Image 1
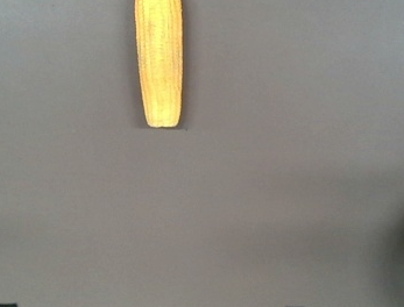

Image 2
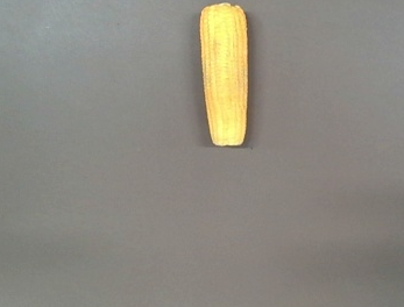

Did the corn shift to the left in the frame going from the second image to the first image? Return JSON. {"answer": "yes"}
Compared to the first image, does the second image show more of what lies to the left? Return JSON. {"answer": "yes"}
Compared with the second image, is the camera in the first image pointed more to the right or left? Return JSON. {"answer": "right"}
